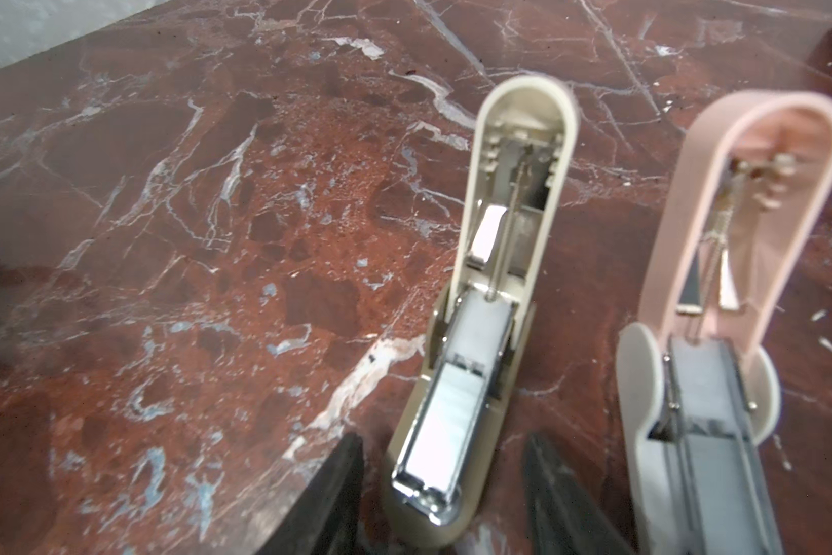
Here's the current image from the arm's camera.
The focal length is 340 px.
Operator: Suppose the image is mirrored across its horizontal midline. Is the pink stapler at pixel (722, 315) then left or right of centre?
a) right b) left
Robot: a)
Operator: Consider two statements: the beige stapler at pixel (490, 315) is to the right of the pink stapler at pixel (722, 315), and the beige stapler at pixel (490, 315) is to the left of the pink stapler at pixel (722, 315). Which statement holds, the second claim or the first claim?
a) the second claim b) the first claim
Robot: a)
